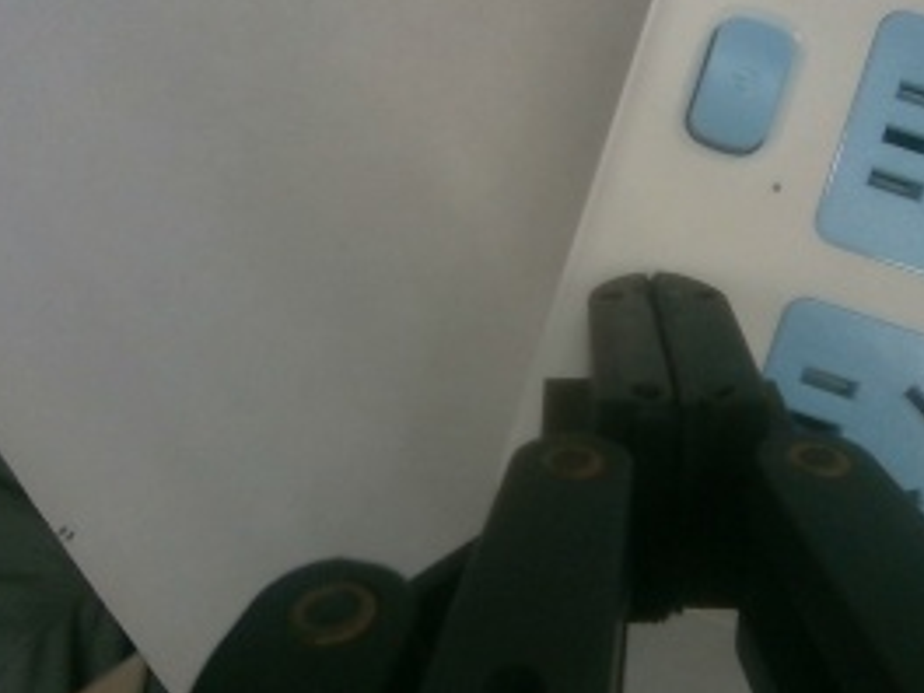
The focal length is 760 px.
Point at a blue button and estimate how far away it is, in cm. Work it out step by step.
Position in the image: (740, 82)
Edges: (720, 150), (759, 23)
Apparent size = √((759 − 720)² + (150 − 23)²) = 133 px
Actual size ≈ 1.8 cm
Depth = focal length × actual size / apparent size = 760 × 1.8 / 133 = 10.3 cm
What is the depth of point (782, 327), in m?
0.107
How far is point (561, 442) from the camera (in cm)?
7.4
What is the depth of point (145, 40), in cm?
13.9
